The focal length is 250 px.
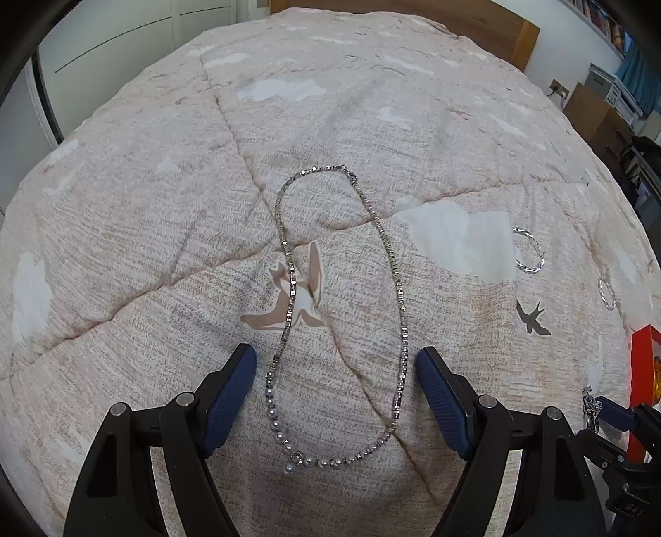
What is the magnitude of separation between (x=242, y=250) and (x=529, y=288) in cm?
17.7

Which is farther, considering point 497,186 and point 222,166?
point 497,186

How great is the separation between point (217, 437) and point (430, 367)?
0.271ft

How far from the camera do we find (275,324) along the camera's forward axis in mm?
107

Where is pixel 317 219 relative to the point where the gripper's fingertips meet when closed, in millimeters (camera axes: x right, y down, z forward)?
(-10, -69, 7)

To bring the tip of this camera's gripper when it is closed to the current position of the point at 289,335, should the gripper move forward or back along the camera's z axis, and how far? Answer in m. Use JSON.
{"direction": "back", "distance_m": 0.025}

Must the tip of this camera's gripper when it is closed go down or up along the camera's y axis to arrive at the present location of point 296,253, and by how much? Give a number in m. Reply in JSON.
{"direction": "up", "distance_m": 0.049}

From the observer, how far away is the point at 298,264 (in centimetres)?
12.2

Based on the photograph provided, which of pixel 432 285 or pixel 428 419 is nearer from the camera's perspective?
pixel 428 419

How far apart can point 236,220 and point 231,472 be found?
124mm

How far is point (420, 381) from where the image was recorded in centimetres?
9.9

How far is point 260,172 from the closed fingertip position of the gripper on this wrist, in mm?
119

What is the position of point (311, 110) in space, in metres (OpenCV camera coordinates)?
(-0.022, -0.159, 0.198)

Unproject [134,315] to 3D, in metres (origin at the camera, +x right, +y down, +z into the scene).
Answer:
(-0.102, 0.017, 0.098)

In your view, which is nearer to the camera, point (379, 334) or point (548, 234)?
point (379, 334)

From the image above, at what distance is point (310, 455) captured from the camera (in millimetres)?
86

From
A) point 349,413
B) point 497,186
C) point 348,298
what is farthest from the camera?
point 497,186

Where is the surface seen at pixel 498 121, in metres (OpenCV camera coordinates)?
(0.263, -0.258, 0.286)

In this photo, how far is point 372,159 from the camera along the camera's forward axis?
16.8 centimetres

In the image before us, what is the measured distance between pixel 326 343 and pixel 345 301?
0.86 inches

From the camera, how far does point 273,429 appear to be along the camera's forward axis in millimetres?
88

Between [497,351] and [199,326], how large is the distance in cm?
14.7

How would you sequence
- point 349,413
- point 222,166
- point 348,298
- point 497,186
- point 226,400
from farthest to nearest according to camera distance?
point 497,186 → point 222,166 → point 348,298 → point 349,413 → point 226,400

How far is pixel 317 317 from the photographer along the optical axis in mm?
111

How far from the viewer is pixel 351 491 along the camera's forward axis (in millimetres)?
80

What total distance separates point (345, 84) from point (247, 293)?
11.25 inches

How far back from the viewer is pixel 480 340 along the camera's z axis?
4.44 inches
